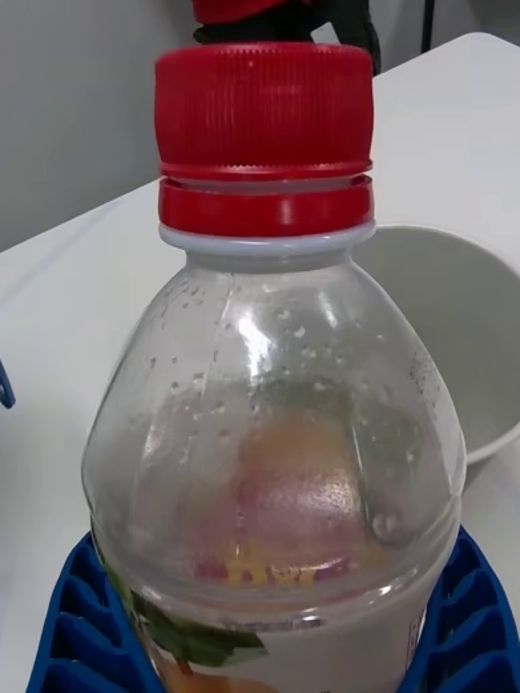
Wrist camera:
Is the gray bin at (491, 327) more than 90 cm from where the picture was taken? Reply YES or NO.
NO
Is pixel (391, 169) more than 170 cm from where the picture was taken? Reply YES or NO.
NO
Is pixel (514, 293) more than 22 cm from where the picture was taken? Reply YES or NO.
YES
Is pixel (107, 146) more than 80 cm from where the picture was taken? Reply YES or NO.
YES
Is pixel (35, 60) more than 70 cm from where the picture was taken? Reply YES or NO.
YES
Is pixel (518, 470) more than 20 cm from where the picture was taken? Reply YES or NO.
YES
